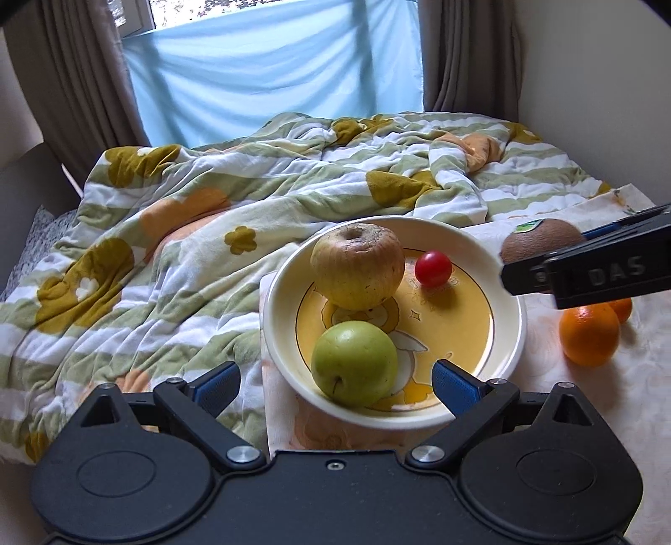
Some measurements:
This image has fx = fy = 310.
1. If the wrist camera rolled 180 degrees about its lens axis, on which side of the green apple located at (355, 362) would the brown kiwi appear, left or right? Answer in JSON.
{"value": "left"}
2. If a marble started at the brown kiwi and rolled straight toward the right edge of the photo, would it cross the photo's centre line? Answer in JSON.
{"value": "no"}
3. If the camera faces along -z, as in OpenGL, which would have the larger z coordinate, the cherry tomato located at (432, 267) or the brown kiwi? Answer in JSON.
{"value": "the brown kiwi"}
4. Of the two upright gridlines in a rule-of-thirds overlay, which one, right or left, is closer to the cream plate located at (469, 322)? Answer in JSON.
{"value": "right"}
